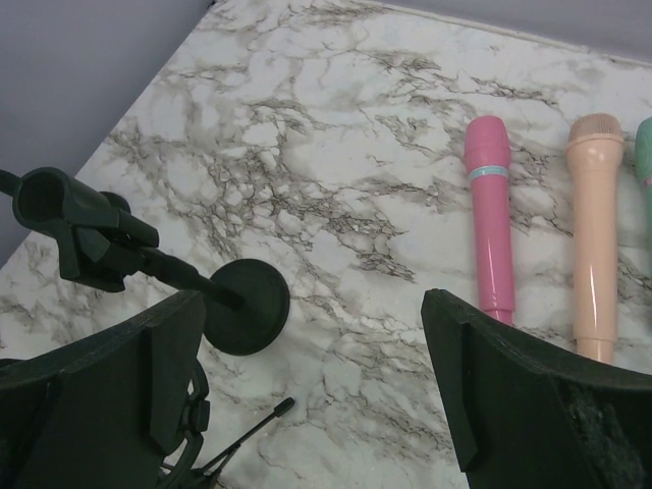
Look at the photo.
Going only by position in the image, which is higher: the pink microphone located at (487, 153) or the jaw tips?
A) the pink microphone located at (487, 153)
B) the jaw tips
A) the pink microphone located at (487, 153)
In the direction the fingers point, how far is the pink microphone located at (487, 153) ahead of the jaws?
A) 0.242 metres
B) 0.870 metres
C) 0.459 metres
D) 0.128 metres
A) 0.242 metres
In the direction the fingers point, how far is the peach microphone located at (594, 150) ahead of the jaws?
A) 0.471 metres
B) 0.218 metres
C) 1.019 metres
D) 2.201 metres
B) 0.218 metres
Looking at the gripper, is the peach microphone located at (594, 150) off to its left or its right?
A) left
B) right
B) right
